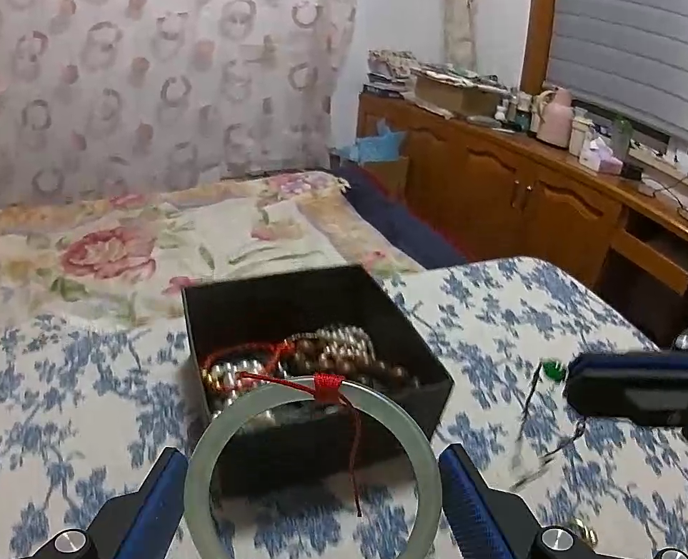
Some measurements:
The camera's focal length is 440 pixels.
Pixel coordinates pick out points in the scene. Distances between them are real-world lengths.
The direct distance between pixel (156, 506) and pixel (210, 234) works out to 1082 mm.
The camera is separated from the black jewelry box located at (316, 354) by 296 mm.
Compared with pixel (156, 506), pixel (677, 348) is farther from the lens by 46 mm.
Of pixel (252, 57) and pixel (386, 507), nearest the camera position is pixel (386, 507).
